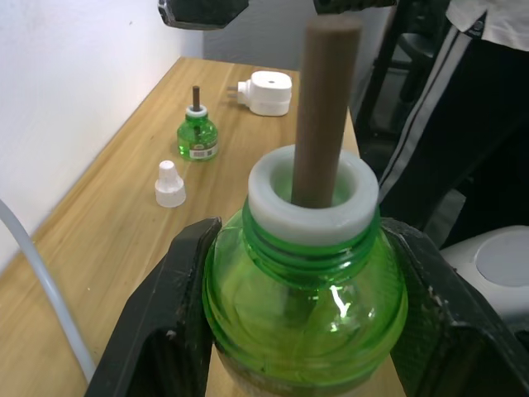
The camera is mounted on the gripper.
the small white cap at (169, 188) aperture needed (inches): 1
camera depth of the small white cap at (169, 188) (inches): 10
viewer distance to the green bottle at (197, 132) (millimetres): 308
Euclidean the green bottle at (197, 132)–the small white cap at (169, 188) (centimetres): 7
